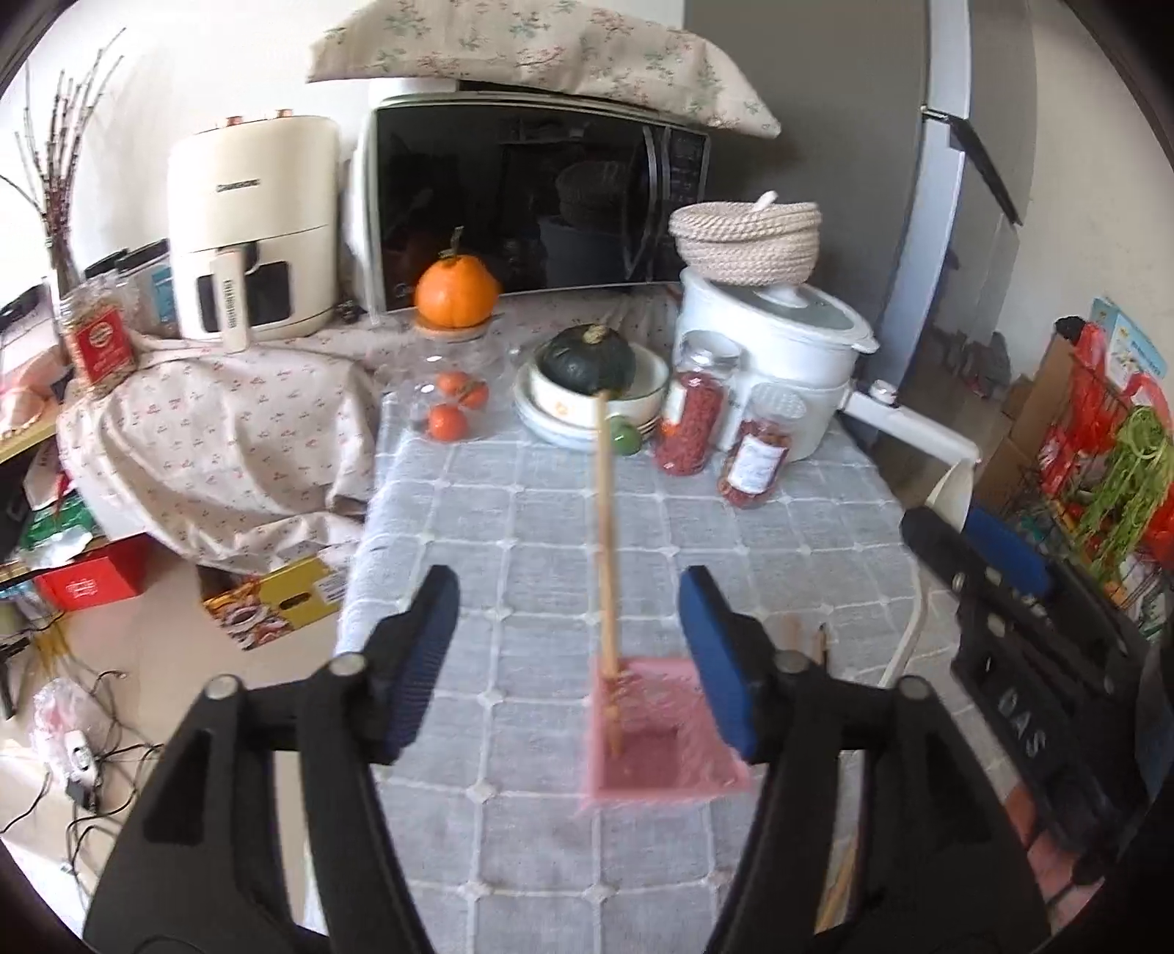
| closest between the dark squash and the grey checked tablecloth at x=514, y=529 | the grey checked tablecloth |
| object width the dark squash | 10.5 centimetres |
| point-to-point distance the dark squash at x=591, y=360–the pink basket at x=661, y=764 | 37.1 centimetres |
